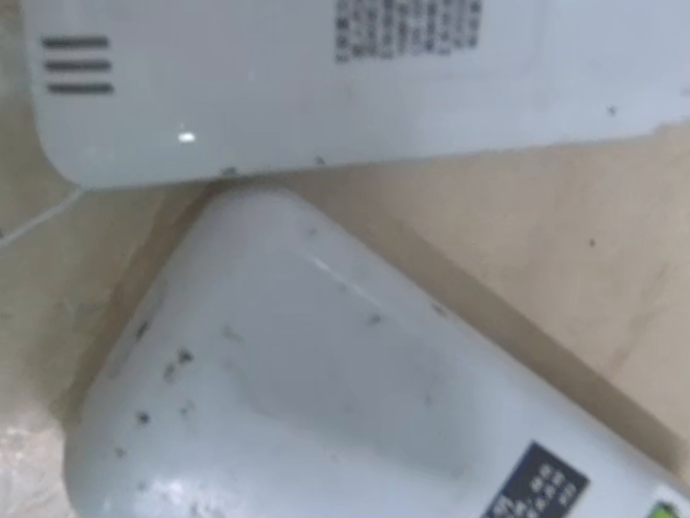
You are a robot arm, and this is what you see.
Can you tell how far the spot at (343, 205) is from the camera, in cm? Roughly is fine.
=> 12 centimeters
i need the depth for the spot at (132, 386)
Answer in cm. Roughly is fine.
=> 9 centimeters
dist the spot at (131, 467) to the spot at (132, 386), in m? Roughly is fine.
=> 0.01 meters
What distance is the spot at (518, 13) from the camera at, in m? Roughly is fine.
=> 0.10 meters
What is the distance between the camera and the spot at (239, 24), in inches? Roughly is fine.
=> 3 inches
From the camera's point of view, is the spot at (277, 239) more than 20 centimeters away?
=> no
